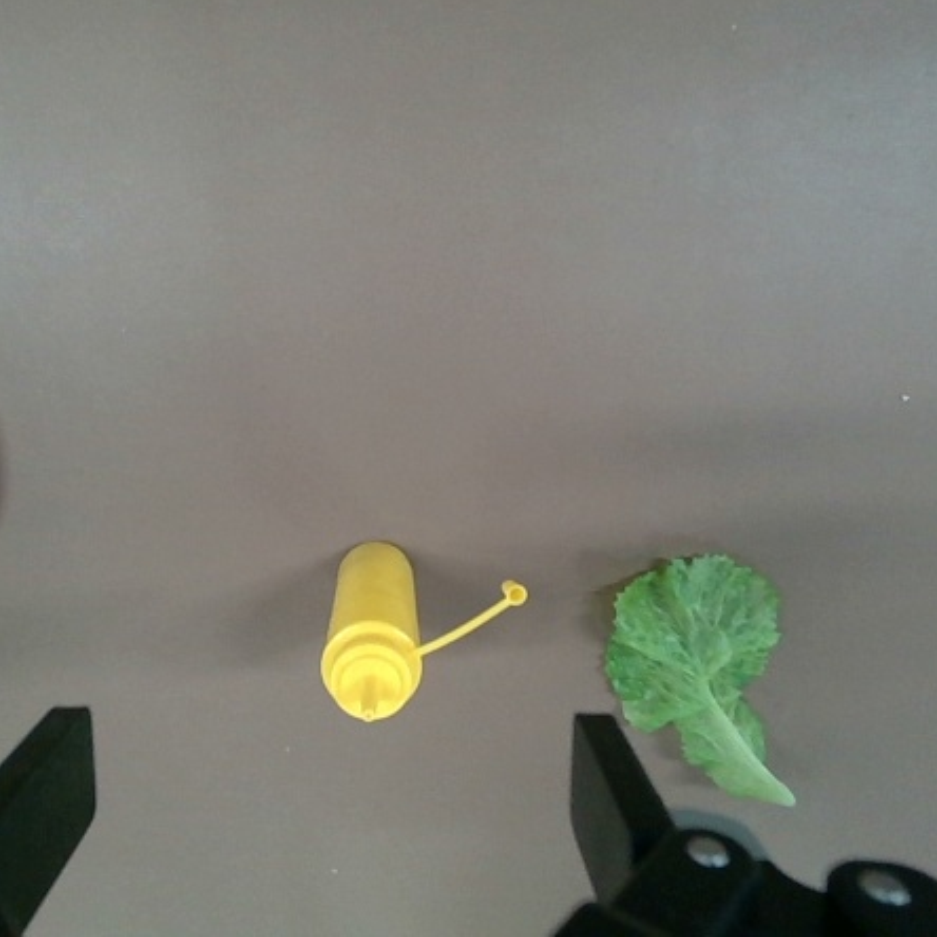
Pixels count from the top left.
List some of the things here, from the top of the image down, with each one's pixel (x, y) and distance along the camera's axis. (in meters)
1. green lettuce leaf: [689, 636], 0.511 m
2. yellow squeeze bottle: [372, 657], 0.374 m

